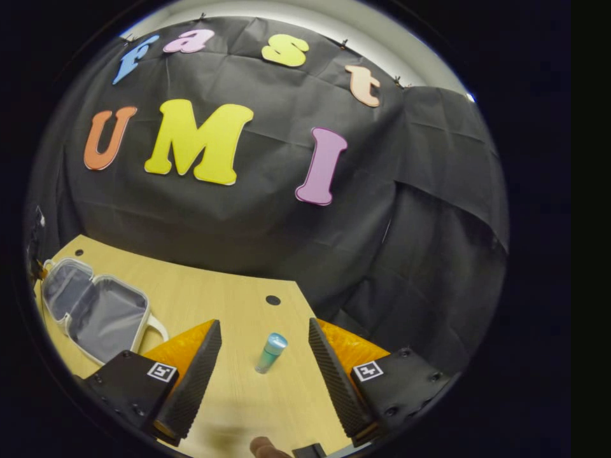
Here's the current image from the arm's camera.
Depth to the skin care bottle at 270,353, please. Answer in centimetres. Approximately 32.3 cm
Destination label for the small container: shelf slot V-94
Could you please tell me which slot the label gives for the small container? Shelf slot V-94
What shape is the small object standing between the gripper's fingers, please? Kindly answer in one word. Cylindrical
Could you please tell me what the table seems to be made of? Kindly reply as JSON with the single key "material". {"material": "wood"}
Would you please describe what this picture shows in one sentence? A fisheye view shows a two-fingered gripper over a light table holding a small container and an open case, with colourful letters on a dark cloth behind.
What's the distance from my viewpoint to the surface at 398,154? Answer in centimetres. Approximately 88.8 cm
